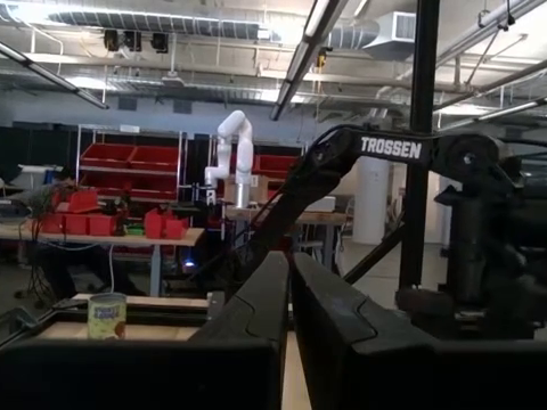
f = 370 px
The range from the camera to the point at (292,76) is 4.06 meters.
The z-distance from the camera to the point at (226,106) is 5.12 meters.
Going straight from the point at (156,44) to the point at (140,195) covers 1.74 meters.
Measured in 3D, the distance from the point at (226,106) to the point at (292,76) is 1.36 meters.
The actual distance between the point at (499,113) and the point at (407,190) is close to 5.01 meters.
